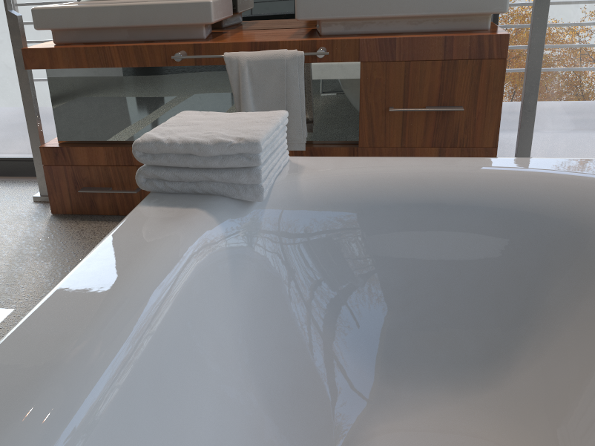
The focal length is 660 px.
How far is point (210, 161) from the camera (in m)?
1.512
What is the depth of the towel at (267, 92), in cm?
244.3
